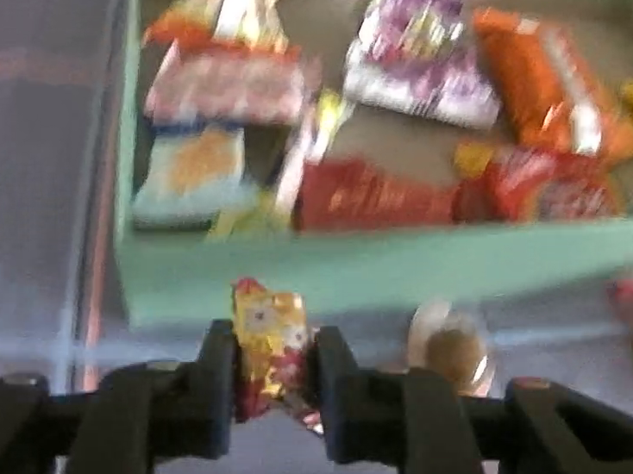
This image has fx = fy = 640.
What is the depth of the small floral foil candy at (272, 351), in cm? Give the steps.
Actual size ~ 2.5 cm
Endpoints: (268, 289), (276, 405)
Apparent size = sqrt((276 - 268)**2 + (405 - 289)**2) = 116 px
Depth = focal length * actual size / apparent size = 640 * 2.5 / 116 = 13.8 cm
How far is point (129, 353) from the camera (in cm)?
24.7
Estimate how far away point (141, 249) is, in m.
0.217
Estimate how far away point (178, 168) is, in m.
0.280
